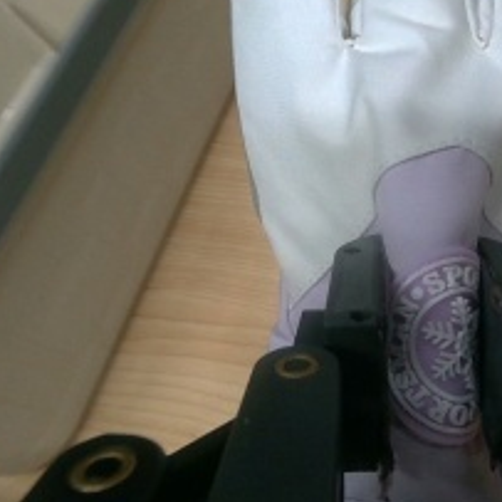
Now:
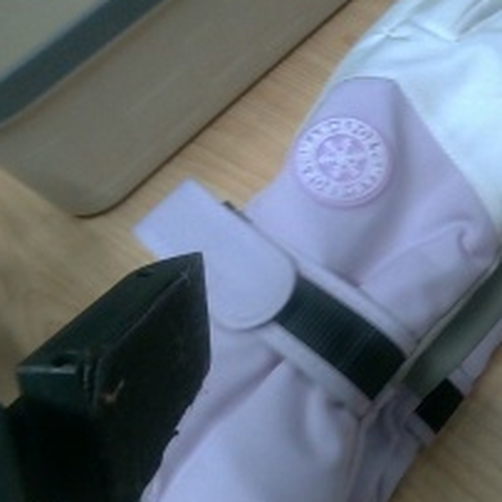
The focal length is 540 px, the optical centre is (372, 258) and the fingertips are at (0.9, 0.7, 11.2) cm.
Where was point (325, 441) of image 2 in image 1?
out of view
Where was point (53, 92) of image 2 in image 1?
out of view
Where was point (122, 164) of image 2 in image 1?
[65, 386]
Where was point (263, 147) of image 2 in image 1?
[225, 288]
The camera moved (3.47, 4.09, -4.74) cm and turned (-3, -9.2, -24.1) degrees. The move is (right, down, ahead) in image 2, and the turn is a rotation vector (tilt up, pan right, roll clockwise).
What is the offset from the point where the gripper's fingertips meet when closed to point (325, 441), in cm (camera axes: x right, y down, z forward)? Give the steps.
In image 1: out of view, so can't triangulate
Depth ≈ 14.5 cm
Right of the camera = (x - centre x) × depth / focal length = (325 - 372) × 14.5 / 540 = -1.3 cm
Down from the camera = (y - centre y) × depth / focal length = (441 - 258) × 14.5 / 540 = 4.9 cm
From the fingertips = (right, down, depth) - fingertips = (-1.3, 4.9, 14.5) - (0.9, 0.7, 11.2) = (-2.2, 4.2, 3.3) cm
Between the fingers? no
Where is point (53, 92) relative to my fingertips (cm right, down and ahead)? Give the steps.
In image 1: out of view, so can't triangulate
Depth ≈ 23.0 cm
Right of the camera ≈ -13.8 cm
Down from the camera ≈ -7.2 cm
From the fingertips = (right, down, depth) - fingertips = (-13.8, -7.2, 23.0) - (0.9, 0.7, 11.2) = (-14.7, -7.9, 11.8) cm
Between the fingers? no
